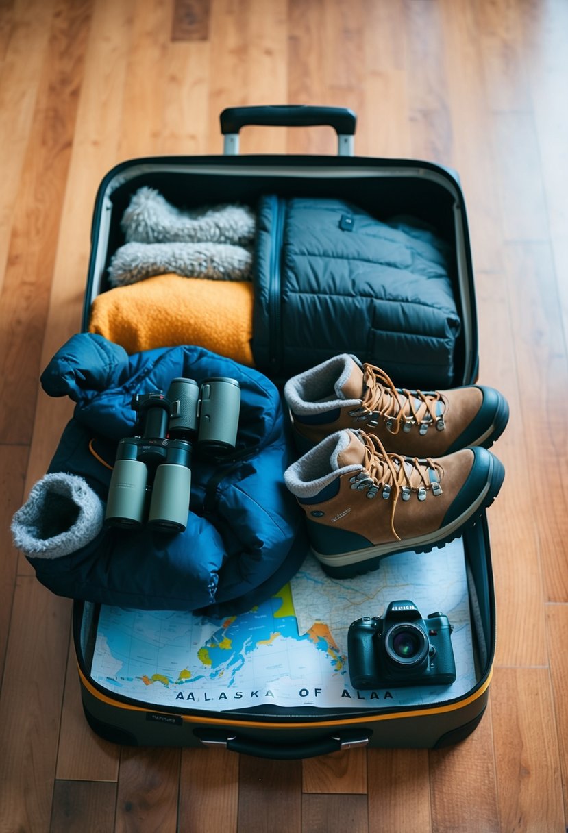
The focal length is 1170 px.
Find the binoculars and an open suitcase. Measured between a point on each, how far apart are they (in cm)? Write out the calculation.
Binoculars: at (170, 451), depth ≈ 141.8 cm
Open suitcase: at (473, 551), depth ≈ 151.8 cm
Gap in the image plane ≈ 40.7 cm
Depth gap = 151.8 − 141.8 = 10.0 cm
Total distance = √(gap in the image plane² + depth gap²) = √(40.7² + 10.0²) = 41.9 cm
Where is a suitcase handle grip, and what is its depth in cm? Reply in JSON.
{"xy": [282, 748], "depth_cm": 144.3}
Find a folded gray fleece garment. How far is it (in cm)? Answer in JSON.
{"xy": [183, 241], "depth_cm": 163.6}
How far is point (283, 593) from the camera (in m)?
1.510
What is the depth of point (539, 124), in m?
1.954
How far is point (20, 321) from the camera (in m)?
1.818
